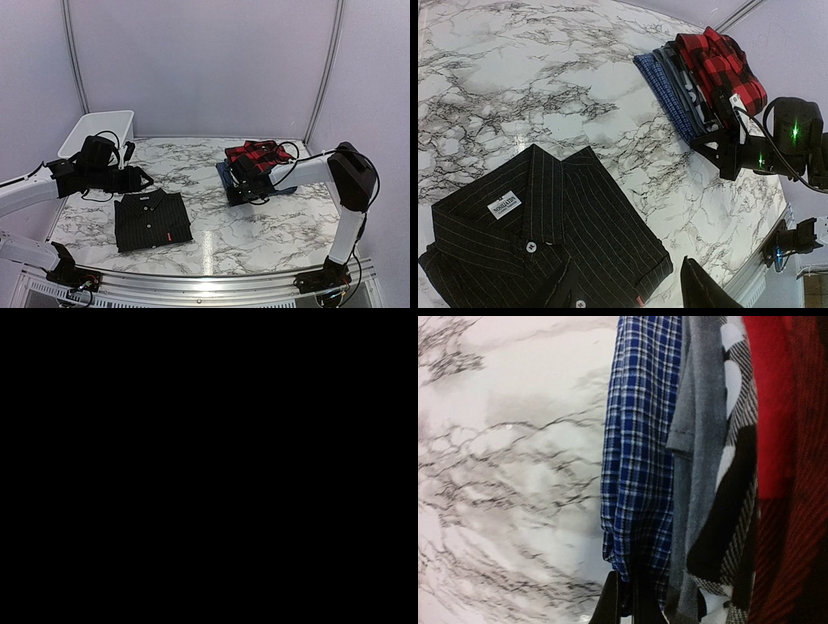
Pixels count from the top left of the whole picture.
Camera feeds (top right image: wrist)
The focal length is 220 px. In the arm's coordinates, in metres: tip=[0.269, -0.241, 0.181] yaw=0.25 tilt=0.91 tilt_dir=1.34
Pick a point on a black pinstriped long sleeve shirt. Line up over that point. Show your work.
Black pinstriped long sleeve shirt: at (546, 244)
Spot straight below the gripper: (561, 249)
Error right in the picture ≈ -0.016 m
Error up in the picture ≈ 0.005 m
Picture right, in the arm's axes = (cos(yaw), sin(yaw)) = (cos(0.25), sin(0.25)) = (0.969, 0.247)
Picture up, in the arm's axes = (-sin(yaw), cos(yaw)) = (-0.247, 0.969)
Move = error right × picture right + error up × picture up = -0.016 × (0.969, 0.247) + 0.005 × (-0.247, 0.969) = (-0.017, 0.001) m
Target = tip + move = (0.269, -0.241) + (-0.017, 0.001) = (0.252, -0.240) m
Distance to move = √((-0.017)² + 0.001²) = 0.017 m
Lined up to begin with (within 0.02 m)? 0.017 < 0.02, so yes
